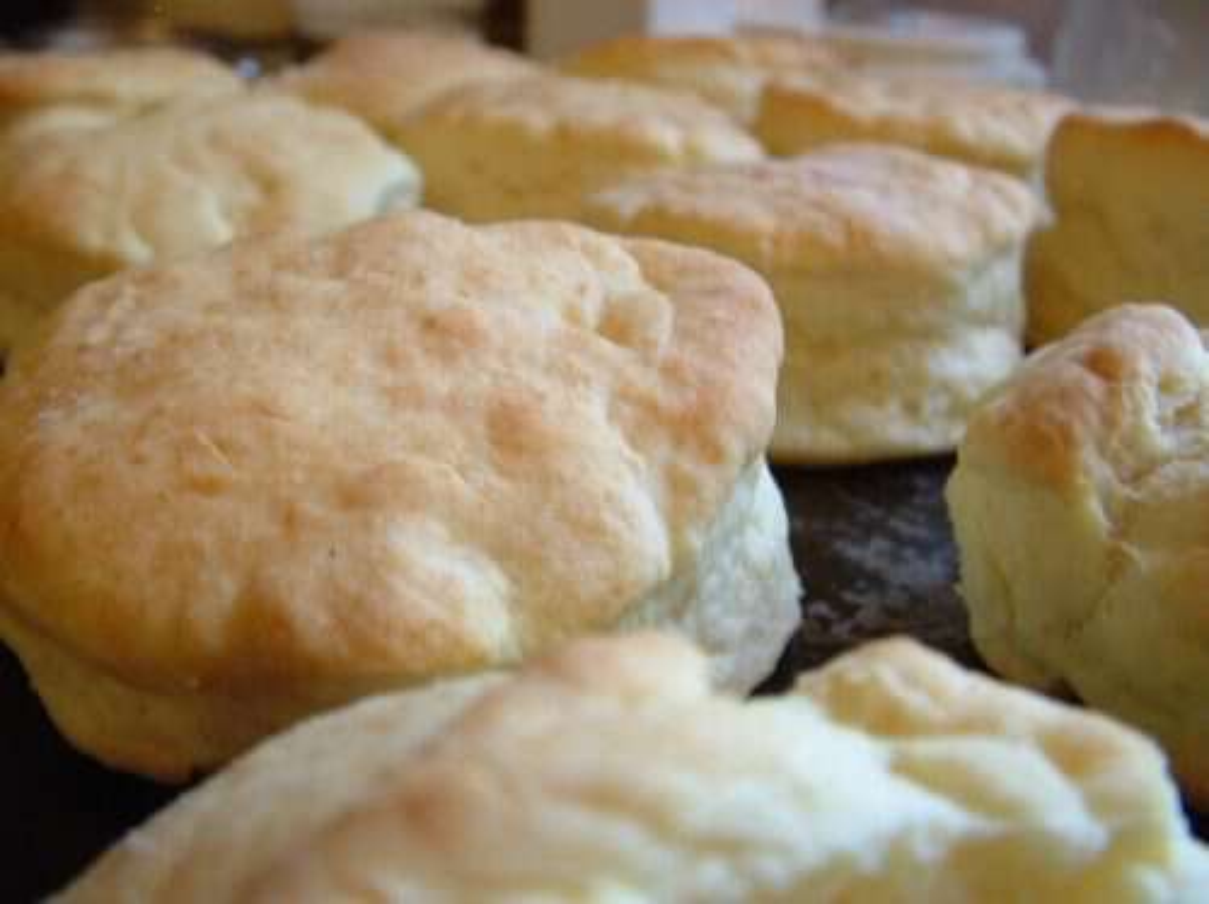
Find the distance between the biscuit @ 862,286 and the camera. Measure in cm. 31.6
Need to know the nearer one: the biscuit top @ 828,209 or the spot at 1082,574. spot at 1082,574
How much more distant than the spot at 767,723 is the spot at 1198,88 in cm? 25.5
Now find how far the biscuit top @ 828,209 is from the spot at 1082,574. Measure in cm. 8.0
Report the depth value at the spot at 724,755. Measure in cm. 19.6
how far is it the spot at 724,755 to the biscuit @ 862,286
Measure in cm. 13.3
